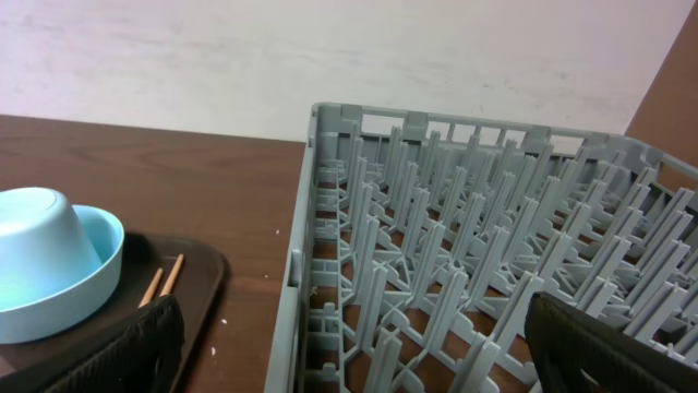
Checking: how far is the spot at (377, 288) from my camera right now?

9.2 in

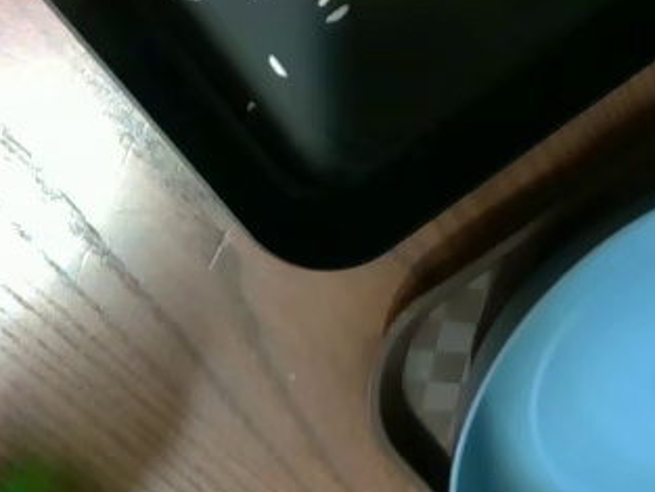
Checking: how far is the spot at (220, 114) from my camera right now?

8.0 in

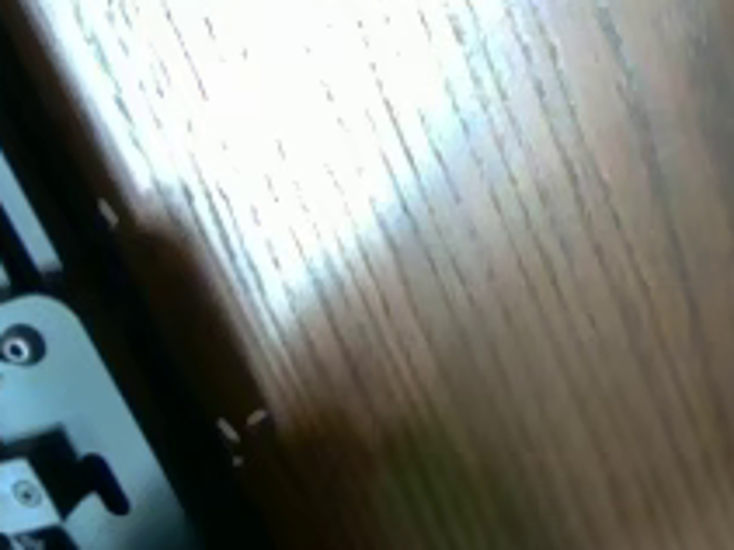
Checking: how far is the spot at (565, 346) from my camera right now?

9.5 in

